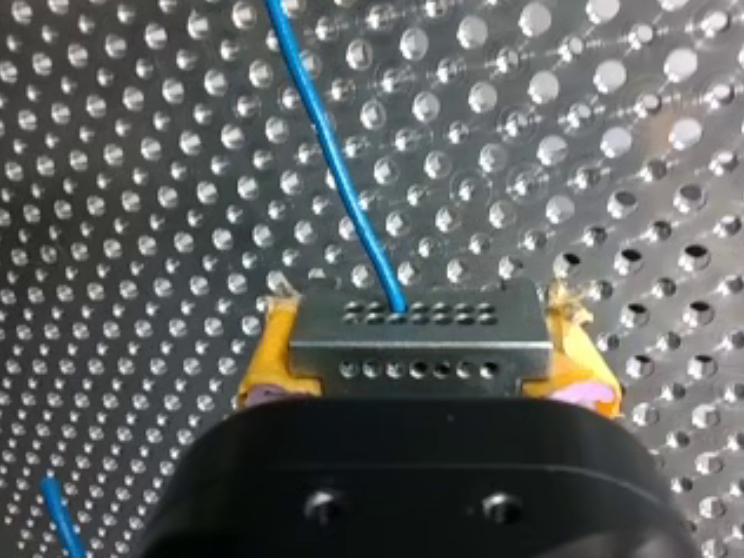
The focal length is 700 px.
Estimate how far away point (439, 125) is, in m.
0.237
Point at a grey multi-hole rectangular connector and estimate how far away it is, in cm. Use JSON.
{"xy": [465, 347], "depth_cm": 11.5}
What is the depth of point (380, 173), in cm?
25.5
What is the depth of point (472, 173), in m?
0.241
